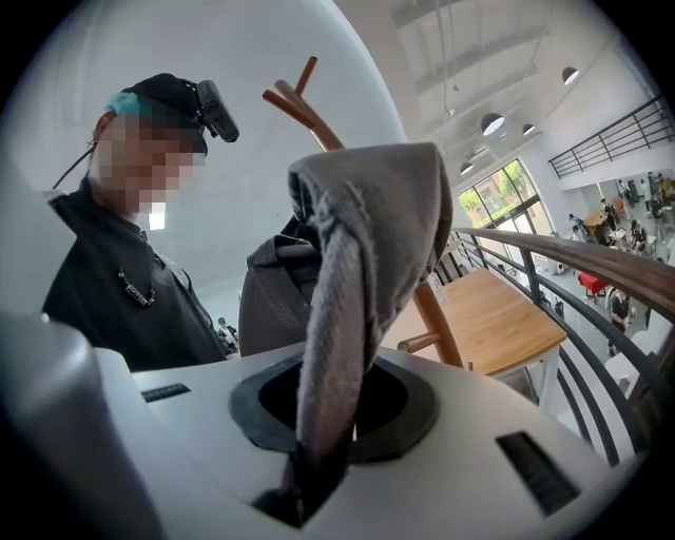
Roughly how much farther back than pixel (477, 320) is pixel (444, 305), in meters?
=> 0.336 m.
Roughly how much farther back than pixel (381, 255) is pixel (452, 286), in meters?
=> 1.052 m.
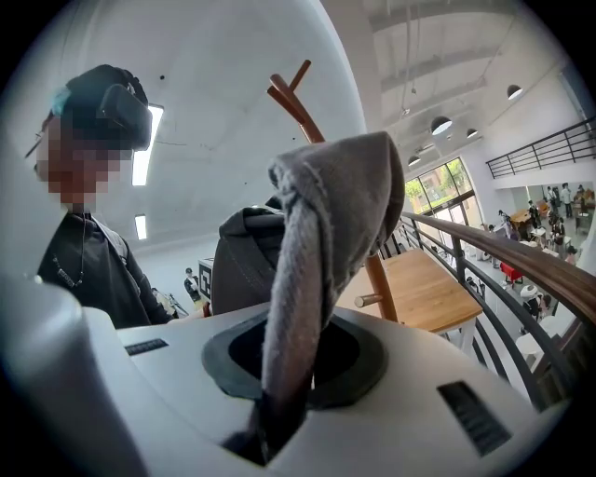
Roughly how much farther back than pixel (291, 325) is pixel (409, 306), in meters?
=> 0.515 m.
